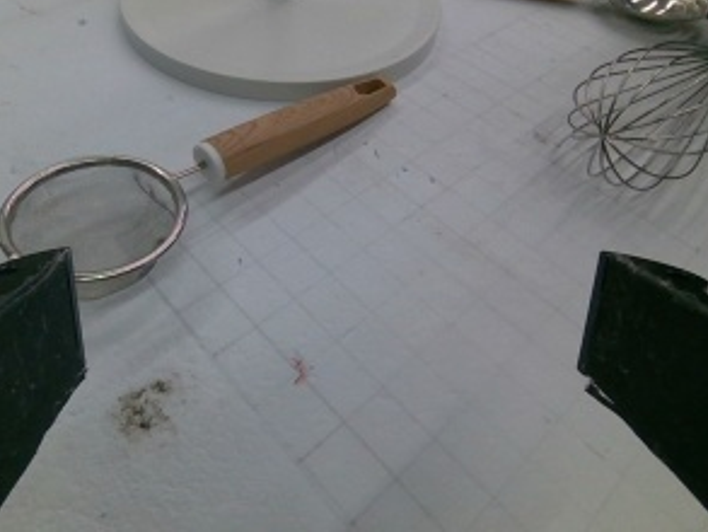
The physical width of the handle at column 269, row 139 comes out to 0.8 inches.
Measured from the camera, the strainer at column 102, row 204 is 9.2 inches away.
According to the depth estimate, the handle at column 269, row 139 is 9.3 inches from the camera.
